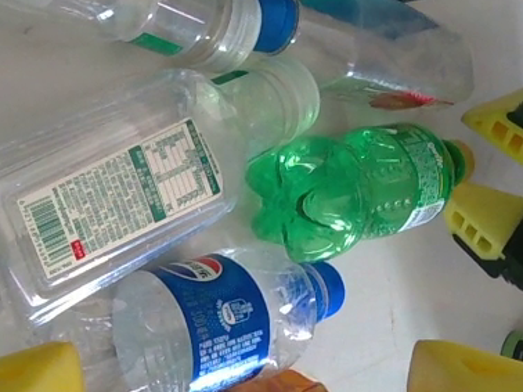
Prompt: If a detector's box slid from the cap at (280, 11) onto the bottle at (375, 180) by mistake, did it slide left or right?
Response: right

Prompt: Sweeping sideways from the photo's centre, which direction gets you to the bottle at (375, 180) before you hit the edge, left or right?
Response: right

